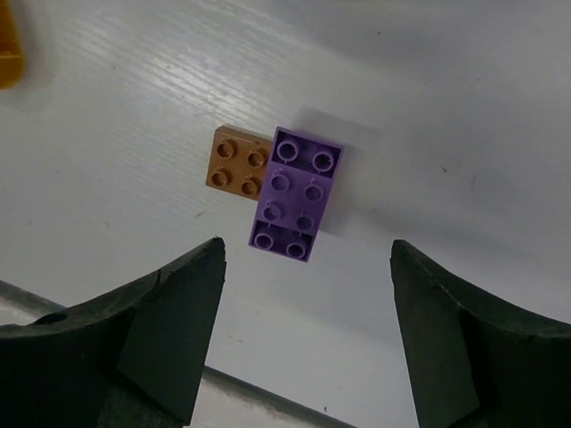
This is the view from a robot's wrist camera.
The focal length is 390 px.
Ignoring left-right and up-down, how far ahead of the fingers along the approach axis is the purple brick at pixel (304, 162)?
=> About 1.9 inches along the axis.
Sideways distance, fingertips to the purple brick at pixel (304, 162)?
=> Best guess: 0.1 inches to the left.
